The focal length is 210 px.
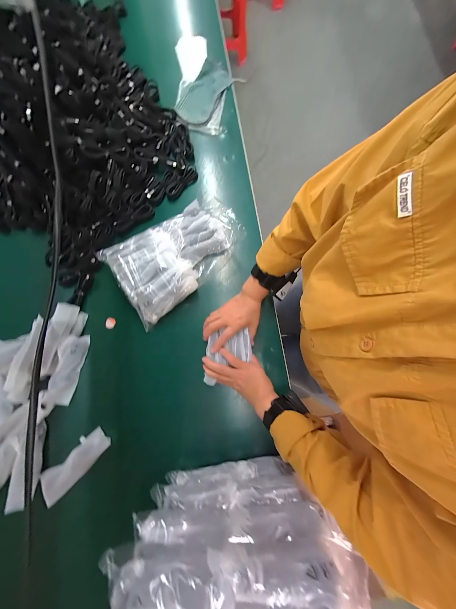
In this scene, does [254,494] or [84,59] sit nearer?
[254,494]

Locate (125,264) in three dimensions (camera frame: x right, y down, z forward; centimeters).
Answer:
(-23.2, -9.0, 47.5)

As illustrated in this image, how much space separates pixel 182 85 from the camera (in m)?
0.659

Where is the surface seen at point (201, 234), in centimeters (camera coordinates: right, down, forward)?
(-6.6, -17.7, 53.5)

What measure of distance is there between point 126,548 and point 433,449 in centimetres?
36.7

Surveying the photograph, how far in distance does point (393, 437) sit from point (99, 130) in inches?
31.42

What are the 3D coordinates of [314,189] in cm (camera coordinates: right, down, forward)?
(13.7, -18.1, 33.0)

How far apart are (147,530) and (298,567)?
0.687ft

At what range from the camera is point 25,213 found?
1.751 ft

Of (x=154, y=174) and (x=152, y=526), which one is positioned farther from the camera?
(x=154, y=174)

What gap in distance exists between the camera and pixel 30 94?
50.8 centimetres

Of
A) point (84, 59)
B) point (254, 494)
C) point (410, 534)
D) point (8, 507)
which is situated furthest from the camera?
point (84, 59)

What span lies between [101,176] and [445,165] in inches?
24.84

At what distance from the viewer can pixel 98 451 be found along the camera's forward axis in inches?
17.29

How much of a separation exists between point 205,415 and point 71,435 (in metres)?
0.307

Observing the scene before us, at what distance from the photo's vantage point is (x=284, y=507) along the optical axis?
0.330 meters

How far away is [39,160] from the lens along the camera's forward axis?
0.502 metres

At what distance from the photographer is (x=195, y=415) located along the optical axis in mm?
577

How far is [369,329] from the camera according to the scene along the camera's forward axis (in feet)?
0.657

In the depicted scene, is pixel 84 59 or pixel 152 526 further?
pixel 84 59

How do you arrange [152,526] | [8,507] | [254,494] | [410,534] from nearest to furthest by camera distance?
1. [410,534]
2. [152,526]
3. [254,494]
4. [8,507]

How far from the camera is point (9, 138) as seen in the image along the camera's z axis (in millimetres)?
480

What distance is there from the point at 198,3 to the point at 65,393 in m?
1.485
